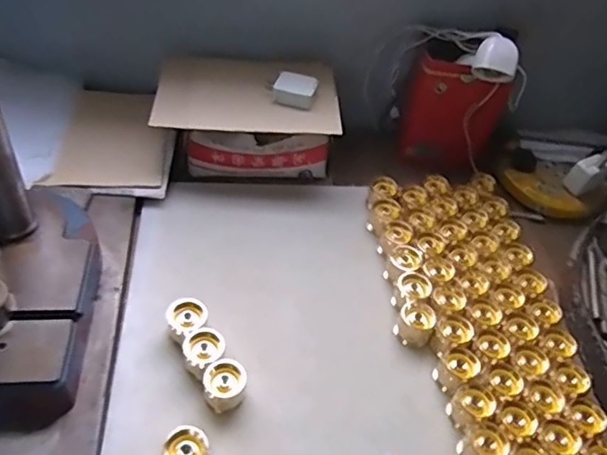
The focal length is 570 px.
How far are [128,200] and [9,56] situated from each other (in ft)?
1.04

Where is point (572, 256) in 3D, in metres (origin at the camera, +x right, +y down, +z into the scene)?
(0.366, 0.039, 0.778)

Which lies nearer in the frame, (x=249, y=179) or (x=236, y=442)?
(x=236, y=442)

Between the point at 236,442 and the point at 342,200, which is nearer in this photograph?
the point at 236,442

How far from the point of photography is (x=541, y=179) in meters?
0.86

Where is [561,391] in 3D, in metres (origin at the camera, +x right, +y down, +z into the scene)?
(0.269, 0.171, 0.602)

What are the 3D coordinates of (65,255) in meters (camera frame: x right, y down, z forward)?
(-0.254, 0.029, 0.611)

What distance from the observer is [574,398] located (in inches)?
23.65

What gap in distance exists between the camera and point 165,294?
67.4 cm

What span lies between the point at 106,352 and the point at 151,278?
0.370 feet

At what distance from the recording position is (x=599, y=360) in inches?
25.48

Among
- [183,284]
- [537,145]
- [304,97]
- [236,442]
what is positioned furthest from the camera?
[537,145]

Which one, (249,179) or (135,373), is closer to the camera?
(135,373)

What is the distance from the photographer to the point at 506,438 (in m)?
0.56

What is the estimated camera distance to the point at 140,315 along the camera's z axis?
25.49 inches

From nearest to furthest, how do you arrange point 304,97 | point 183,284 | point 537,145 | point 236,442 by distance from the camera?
1. point 236,442
2. point 183,284
3. point 304,97
4. point 537,145

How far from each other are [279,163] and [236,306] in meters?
0.22

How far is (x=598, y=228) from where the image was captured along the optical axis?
0.77m

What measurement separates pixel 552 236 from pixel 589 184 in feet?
0.32

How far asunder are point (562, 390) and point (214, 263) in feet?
1.40

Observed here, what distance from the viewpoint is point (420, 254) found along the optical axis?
71.5cm

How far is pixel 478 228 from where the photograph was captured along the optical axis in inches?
30.05

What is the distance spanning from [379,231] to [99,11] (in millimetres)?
544
